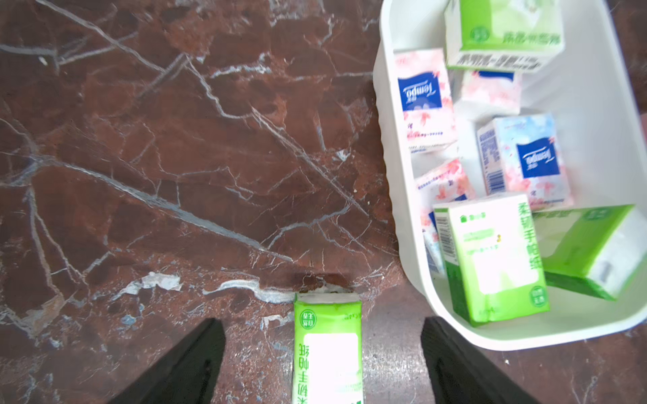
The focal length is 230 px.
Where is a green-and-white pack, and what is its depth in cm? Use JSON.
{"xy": [327, 380], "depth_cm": 15.8}
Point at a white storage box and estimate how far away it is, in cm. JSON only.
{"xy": [580, 89], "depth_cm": 17.5}
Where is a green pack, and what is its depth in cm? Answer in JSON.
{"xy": [486, 230], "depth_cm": 14.3}
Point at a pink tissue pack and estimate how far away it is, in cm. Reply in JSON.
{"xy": [423, 79], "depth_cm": 18.3}
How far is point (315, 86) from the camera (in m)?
0.213
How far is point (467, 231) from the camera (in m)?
0.143
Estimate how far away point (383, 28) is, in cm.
15.0
